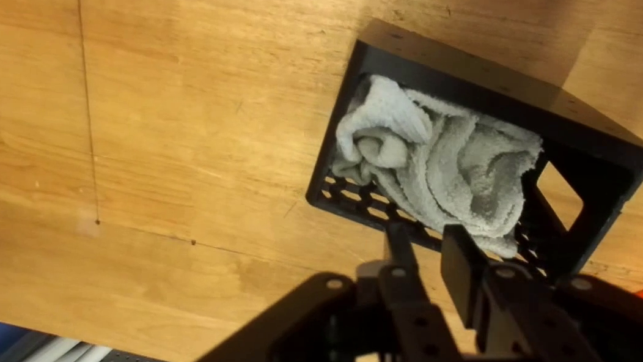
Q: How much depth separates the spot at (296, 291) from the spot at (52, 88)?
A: 24.6 cm.
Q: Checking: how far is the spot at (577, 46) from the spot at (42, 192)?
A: 43.8 cm.
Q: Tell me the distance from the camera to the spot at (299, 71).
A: 32.5 cm.
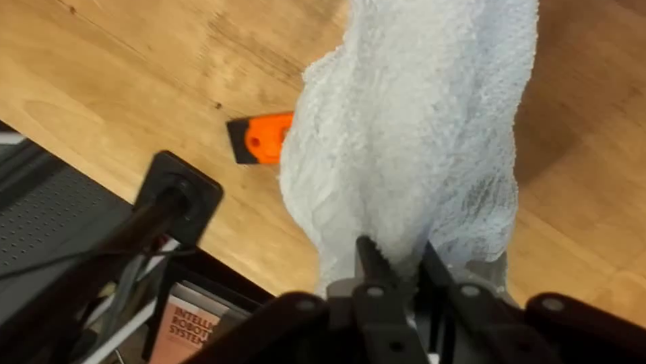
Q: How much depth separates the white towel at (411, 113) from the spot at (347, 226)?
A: 2.4 cm.
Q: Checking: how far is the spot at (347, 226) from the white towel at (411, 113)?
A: 4.6 cm.
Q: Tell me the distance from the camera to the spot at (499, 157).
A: 17.0 cm.
